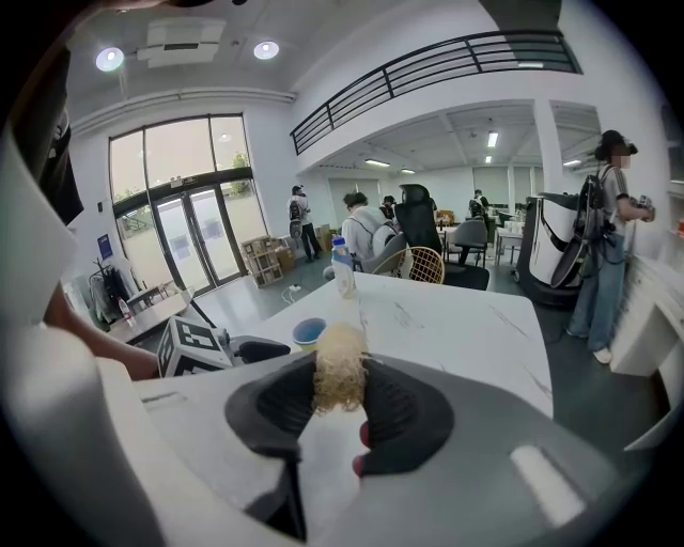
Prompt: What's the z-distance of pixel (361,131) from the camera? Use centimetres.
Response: around 244.1 cm

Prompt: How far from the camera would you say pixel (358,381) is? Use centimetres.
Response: around 8.6 cm

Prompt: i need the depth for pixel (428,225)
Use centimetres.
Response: around 118.6 cm

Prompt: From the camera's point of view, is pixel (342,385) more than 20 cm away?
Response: nope

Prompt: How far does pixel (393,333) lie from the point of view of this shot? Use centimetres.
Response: around 35.2 cm

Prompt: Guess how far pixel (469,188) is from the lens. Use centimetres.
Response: around 448.9 cm

